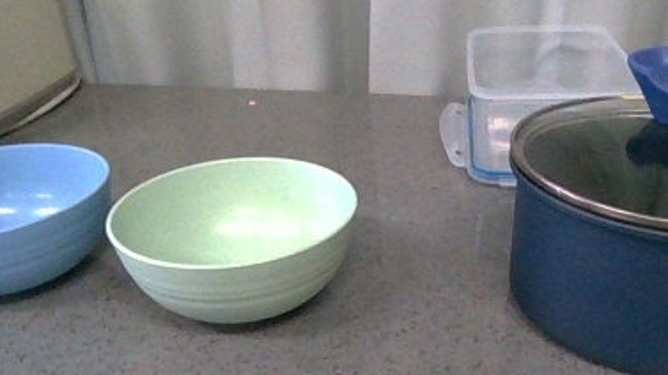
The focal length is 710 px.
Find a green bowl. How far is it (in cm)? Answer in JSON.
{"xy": [227, 241], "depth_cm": 44.1}
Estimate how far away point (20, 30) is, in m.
0.65
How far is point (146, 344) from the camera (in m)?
0.37
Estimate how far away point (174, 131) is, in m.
0.66
